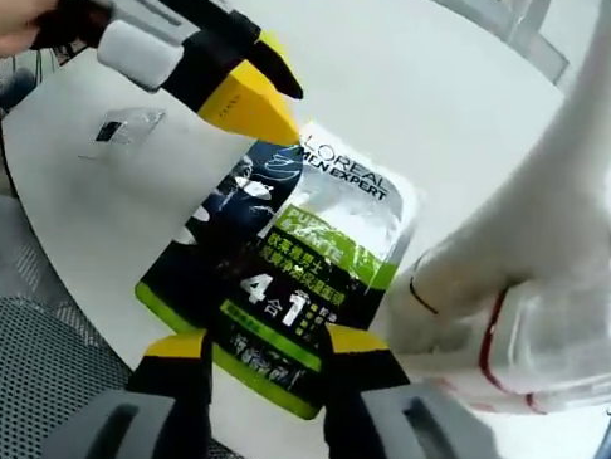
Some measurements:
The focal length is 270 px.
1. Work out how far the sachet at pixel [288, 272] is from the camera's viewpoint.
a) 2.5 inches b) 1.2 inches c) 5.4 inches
c
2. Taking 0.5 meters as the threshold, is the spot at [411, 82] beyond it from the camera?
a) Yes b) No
b
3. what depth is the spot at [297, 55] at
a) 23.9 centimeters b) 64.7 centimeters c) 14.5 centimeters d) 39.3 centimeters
a
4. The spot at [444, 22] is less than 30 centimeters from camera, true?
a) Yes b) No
b
